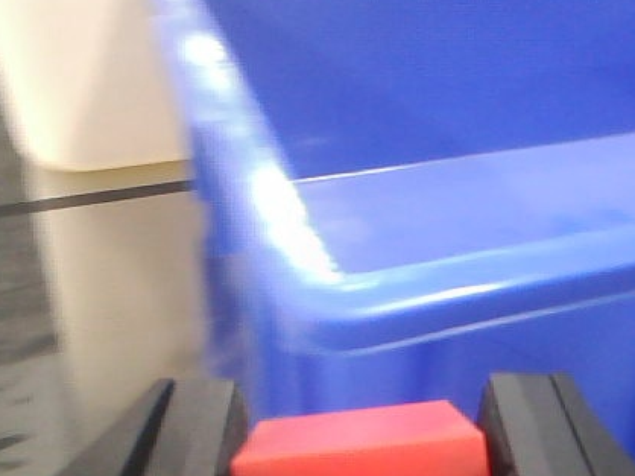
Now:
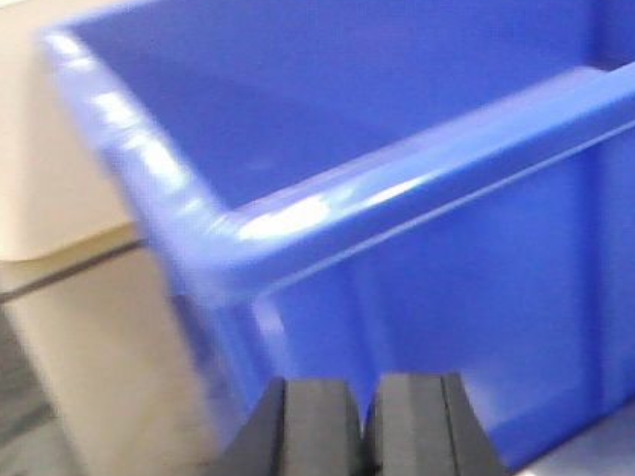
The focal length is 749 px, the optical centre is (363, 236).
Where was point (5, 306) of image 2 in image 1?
[38, 215]
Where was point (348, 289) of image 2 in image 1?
[424, 360]
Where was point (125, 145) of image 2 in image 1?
[222, 130]
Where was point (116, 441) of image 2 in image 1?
[123, 394]
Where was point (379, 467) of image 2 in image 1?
on the gripper
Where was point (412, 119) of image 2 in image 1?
[485, 136]
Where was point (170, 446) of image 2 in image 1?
hidden
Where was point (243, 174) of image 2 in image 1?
[306, 147]
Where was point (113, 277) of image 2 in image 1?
[152, 215]
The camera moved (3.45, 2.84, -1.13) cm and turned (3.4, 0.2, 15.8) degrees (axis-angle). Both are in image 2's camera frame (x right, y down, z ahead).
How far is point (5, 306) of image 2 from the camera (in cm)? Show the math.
Match in image 1: (38, 215)
Lens distortion: small
Without the rotation = (38, 215) rotated by (-3.4, -0.2, -15.8) degrees = (46, 349)
Disparity in y = 349 − 306 = 43 px
Pixels from centre = 349 − 236 = 113 px
Depth = (focal length × move down − pixels from centre × move ahead) / disparity = (749 × 2.84 − 113 × (-1.13)) / 43 = (2127.16 − (-127.69)) / 43 = 2254.85 / 43 = 52.4 cm
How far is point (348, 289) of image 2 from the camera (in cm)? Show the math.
Match in image 1: (424, 360)
Lens distortion: small
Without the rotation = (424, 360) rotated by (-3.4, -0.2, -15.8) degrees = (460, 384)
Disparity in x = 460 − 348 = 112 px
Pixels from centre = 460 − 363 = 97 px
Depth = (focal length × move right − pixels from centre × move ahead) / disparity = (749 × 3.45 − 97 × (-1.13)) / 112 = (2584.05 − (-109.61)) / 112 = 2693.66 / 112 = 24.1 cm
